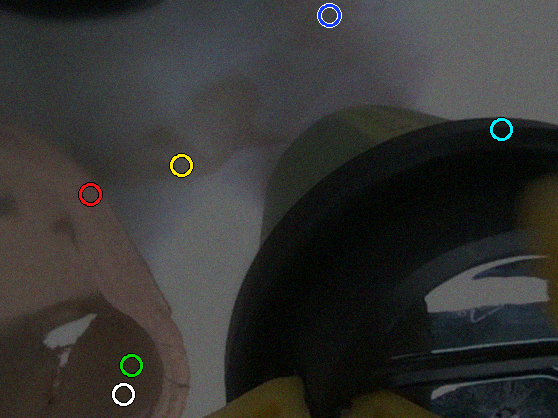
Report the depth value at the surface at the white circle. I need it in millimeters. 177 millimeters
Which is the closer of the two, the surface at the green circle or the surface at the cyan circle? the surface at the cyan circle
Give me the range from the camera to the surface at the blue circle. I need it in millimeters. 183 millimeters
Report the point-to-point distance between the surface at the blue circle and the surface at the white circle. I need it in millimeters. 129 millimeters
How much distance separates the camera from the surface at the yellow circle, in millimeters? 195 millimeters
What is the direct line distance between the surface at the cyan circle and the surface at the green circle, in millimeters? 138 millimeters
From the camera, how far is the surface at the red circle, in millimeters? 143 millimeters
